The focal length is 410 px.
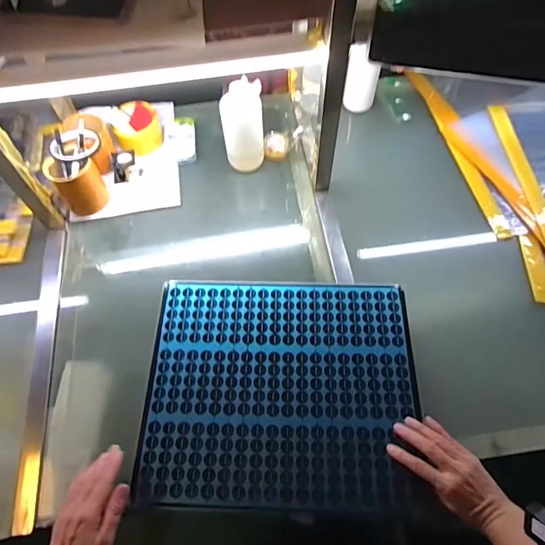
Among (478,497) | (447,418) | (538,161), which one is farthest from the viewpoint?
(538,161)

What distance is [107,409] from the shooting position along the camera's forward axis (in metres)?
0.632

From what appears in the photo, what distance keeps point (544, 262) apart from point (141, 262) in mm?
704

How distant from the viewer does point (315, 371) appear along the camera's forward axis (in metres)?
0.638

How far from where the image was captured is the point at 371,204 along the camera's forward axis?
1.065 m

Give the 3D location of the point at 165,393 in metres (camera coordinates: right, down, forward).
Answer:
(-0.164, 0.185, 0.630)

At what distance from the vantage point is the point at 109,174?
82.0 centimetres

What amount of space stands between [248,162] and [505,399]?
620mm

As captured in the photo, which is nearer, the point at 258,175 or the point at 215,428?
the point at 215,428

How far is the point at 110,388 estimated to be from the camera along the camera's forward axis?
64.3 centimetres

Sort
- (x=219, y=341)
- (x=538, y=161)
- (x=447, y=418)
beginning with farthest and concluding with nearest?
(x=538, y=161)
(x=447, y=418)
(x=219, y=341)

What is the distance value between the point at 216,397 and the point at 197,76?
474 millimetres

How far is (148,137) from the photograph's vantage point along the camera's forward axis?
2.778 ft

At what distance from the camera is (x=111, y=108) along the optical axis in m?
0.851

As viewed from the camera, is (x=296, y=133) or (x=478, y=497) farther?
(x=296, y=133)

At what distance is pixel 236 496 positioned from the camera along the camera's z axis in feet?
1.846

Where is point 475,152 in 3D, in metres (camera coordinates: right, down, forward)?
(0.409, -0.242, 0.840)

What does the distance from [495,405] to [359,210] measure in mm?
555

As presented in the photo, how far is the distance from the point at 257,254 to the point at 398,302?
261mm

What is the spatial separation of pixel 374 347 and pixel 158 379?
1.118ft

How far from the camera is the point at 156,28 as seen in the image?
560 millimetres

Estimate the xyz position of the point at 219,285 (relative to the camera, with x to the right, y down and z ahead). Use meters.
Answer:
(-0.092, 0.022, 0.715)
